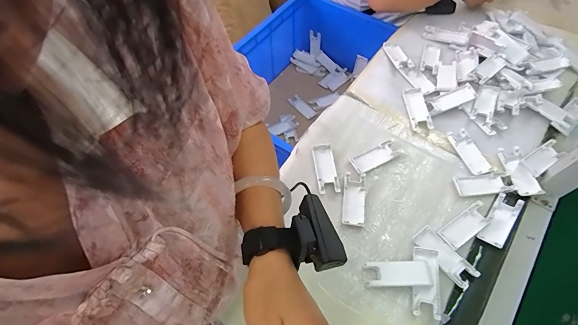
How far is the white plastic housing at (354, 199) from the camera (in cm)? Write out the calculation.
Opposite edges: (349, 172), (346, 225)
Physical size: about 9.7 cm
Apparent size = sqrt((349 - 346)^2 + (225 - 172)^2) = 53 px
Focal length: about 310 px
Depth = focal length * physical size / apparent size = 310 * 9.7 / 53 = 56.7 cm
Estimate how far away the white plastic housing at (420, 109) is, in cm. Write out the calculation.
Opposite edges: (415, 88), (428, 128)
Physical size: about 9.1 cm
Apparent size = sqrt((428 - 415)^2 + (128 - 88)^2) = 42 px
Depth = focal length * physical size / apparent size = 310 * 9.1 / 42 = 67.2 cm
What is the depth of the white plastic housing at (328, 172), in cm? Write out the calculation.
Opposite edges: (315, 145), (324, 194)
Physical size: about 9.7 cm
Apparent size = sqrt((324 - 315)^2 + (194 - 145)^2) = 50 px
Depth = focal length * physical size / apparent size = 310 * 9.7 / 50 = 60.1 cm
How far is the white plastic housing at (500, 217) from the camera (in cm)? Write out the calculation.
Opposite edges: (519, 199), (495, 247)
Physical size: about 9.4 cm
Apparent size = sqrt((519 - 495)^2 + (247 - 199)^2) = 54 px
Depth = focal length * physical size / apparent size = 310 * 9.4 / 54 = 54.0 cm
